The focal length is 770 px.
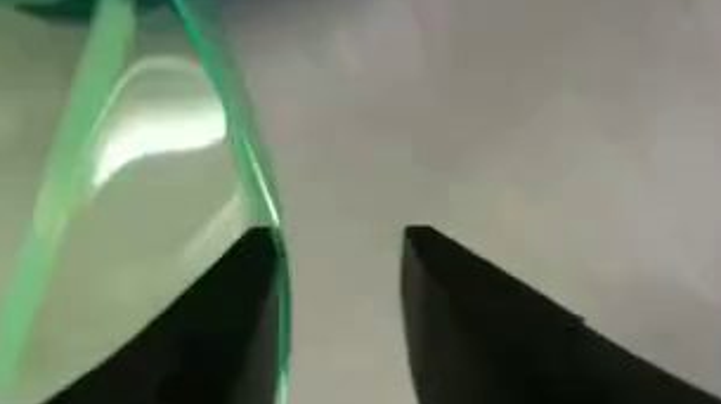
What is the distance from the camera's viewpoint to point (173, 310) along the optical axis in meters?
0.075

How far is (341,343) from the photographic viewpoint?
7.85 inches

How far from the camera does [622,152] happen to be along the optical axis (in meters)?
0.172

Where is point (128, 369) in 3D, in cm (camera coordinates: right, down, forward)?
(-2.0, 1.4, 6.4)

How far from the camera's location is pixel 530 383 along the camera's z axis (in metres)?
0.069

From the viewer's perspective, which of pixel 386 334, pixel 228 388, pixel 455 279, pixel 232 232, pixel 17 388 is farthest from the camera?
pixel 17 388

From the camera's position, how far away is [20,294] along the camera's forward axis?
0.253 meters

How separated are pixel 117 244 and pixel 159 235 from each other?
0.058 feet

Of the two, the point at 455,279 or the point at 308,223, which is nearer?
the point at 455,279

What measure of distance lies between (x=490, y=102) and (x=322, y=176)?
0.159 feet

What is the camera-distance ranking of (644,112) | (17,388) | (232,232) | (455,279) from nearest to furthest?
(455,279)
(644,112)
(232,232)
(17,388)

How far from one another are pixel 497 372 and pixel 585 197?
0.108 m

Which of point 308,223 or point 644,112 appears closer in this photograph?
point 644,112

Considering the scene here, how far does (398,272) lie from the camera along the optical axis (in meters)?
0.194

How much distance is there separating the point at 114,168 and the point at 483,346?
18.6 cm

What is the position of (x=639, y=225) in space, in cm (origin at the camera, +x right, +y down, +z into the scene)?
(5.8, 0.4, 17.0)

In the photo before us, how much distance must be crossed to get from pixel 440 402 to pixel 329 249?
114 mm

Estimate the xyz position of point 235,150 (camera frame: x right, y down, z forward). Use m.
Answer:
(-0.036, -0.015, 0.218)

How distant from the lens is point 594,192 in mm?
175

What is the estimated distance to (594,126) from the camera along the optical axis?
0.176 m

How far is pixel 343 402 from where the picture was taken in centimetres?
19.8

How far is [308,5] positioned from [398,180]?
0.189ft

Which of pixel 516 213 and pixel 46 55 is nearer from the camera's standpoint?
pixel 516 213
